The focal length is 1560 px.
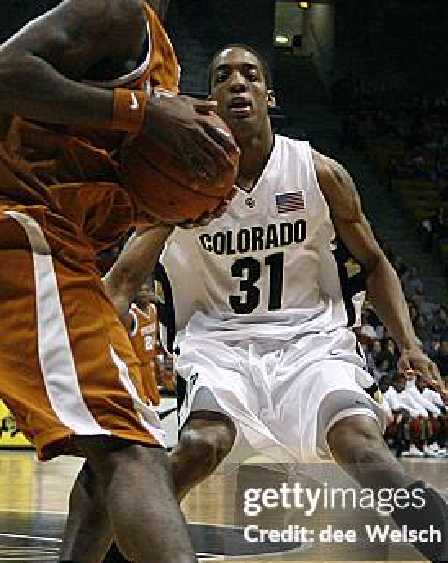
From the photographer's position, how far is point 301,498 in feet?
43.2

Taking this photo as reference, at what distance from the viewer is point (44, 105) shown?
123 inches

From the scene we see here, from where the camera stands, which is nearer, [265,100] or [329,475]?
[265,100]

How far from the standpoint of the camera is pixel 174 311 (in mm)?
5053

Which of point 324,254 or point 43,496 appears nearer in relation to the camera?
point 324,254

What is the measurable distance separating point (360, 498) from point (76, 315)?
30.1 feet

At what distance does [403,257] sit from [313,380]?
23.5 metres

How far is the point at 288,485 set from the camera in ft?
45.0

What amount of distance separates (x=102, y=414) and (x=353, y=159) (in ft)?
91.3

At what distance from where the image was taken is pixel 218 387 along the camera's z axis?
4.64 metres

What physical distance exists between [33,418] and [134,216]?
1.84 feet

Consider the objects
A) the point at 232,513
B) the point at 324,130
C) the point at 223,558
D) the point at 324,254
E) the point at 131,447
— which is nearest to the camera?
the point at 131,447

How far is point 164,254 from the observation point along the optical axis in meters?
4.99

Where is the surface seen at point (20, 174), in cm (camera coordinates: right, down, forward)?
(-44, -23, 336)

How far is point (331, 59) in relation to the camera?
32.1m

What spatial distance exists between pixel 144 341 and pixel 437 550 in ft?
20.4

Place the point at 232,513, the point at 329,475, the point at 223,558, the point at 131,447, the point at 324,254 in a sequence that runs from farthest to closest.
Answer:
1. the point at 329,475
2. the point at 232,513
3. the point at 223,558
4. the point at 324,254
5. the point at 131,447

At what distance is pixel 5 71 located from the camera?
3125 millimetres

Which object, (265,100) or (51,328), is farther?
(265,100)

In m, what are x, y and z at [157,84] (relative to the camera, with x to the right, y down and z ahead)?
(-0.14, -0.42, 3.33)

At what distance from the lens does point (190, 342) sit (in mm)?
4915

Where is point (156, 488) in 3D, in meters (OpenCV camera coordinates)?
(-0.13, 0.41, 3.08)

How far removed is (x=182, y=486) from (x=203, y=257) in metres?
0.86
